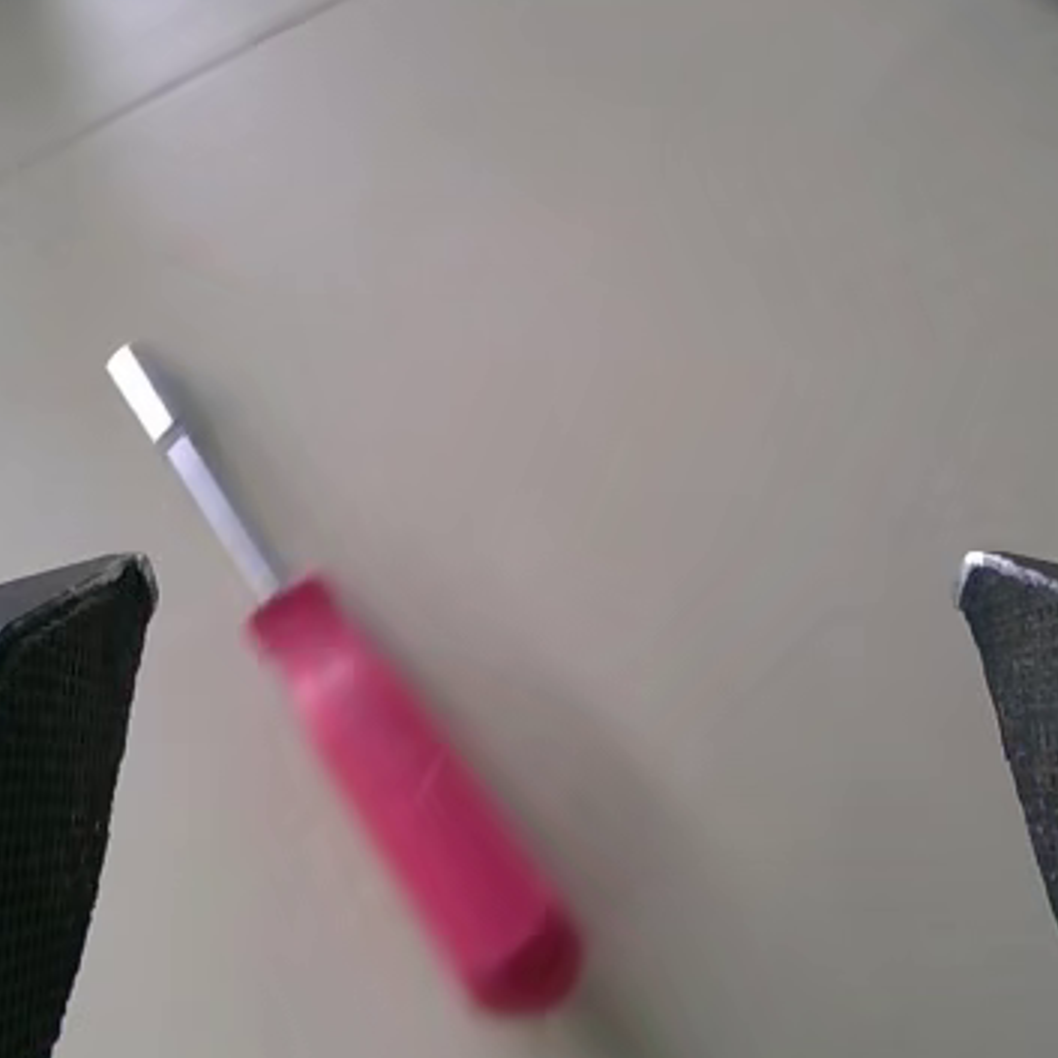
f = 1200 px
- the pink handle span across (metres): 0.018
